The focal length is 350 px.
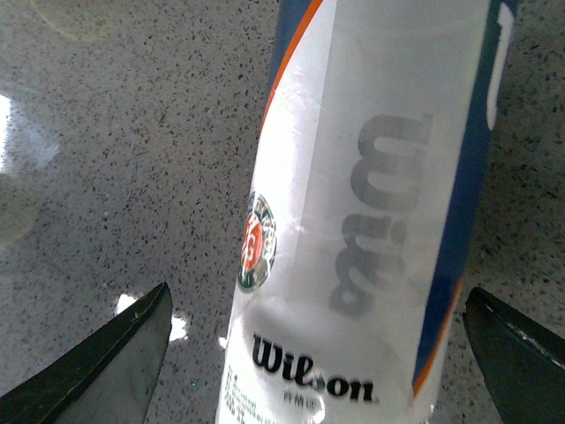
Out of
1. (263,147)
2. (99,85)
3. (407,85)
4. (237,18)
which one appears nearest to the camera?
(407,85)

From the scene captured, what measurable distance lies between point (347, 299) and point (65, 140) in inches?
8.95

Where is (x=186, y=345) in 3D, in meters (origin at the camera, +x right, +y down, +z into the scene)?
(-0.052, 0.071, 0.191)

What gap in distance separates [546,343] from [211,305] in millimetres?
146

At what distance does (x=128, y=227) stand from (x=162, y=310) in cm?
13.0

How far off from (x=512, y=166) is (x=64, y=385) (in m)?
0.152

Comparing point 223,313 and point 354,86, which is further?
point 223,313

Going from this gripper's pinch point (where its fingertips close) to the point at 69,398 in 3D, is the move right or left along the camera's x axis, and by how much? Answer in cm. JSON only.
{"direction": "left", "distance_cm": 4.5}

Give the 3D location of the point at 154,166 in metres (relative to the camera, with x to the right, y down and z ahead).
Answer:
(-0.073, -0.028, 0.200)

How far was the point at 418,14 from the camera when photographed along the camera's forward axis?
78 millimetres

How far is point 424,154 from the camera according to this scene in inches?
3.19

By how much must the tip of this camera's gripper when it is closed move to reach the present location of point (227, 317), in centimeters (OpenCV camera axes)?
(-3.7, 3.0, 8.1)

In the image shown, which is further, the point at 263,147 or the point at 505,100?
the point at 505,100

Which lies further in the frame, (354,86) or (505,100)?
(505,100)

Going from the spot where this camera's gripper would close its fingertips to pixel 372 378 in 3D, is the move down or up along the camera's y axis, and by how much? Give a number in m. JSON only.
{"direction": "down", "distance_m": 0.017}

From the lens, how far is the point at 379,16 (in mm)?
79

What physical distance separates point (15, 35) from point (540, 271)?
349 millimetres

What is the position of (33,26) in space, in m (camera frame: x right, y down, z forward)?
(-0.175, -0.133, 0.245)

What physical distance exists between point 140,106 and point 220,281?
0.368ft

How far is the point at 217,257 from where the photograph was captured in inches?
7.22

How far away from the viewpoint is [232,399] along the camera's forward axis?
0.101 m

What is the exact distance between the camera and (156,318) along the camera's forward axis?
0.089m

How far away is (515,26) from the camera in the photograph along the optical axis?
132 millimetres

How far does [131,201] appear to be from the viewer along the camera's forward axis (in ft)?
0.678

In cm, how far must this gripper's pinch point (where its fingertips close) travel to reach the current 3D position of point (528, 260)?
9.0

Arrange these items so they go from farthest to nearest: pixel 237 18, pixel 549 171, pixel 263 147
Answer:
pixel 237 18, pixel 549 171, pixel 263 147

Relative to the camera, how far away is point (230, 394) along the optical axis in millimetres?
102
